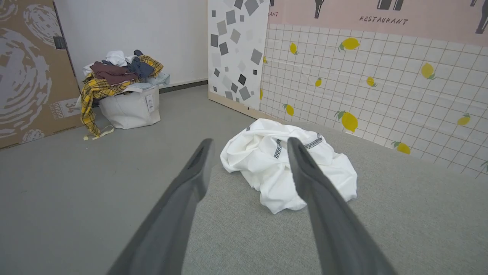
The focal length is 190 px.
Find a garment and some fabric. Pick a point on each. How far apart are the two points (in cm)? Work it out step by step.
Garment: at (117, 75), depth ≈ 103.0 cm
Fabric: at (116, 57), depth ≈ 105.5 cm
Difference in the image plane ≈ 11.0 cm
Depth difference = 105.5 − 103.0 = 2.5 cm
Total distance = √(difference in the image plane² + depth difference²) = √(11.0² + 2.5²) = 11.3 cm
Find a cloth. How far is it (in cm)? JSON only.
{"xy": [254, 152], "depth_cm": 31.6}
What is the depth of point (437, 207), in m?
0.281
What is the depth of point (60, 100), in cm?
108.3
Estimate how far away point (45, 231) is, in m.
0.616
